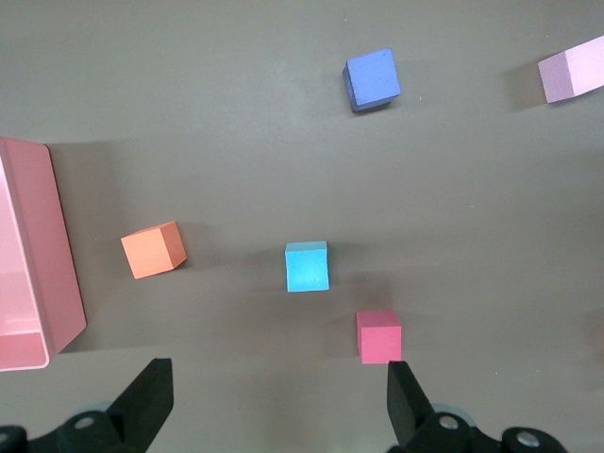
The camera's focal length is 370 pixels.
Which way along the left-right axis of the frame is the hand from the block near column 370, row 75?
Answer: left
Toward the pink cube near column 378, row 327, does the block near column 370, row 75 need to move up or down in the image?
Answer: down
Which lateral side of the pink cube near column 378, row 327, as seen in the photo, are the fingertips on?
Answer: left
Does 70 centimetres of forward motion undershoot the block near column 370, row 75, in terms of where the gripper's fingertips end up? Return a boolean.
Answer: False
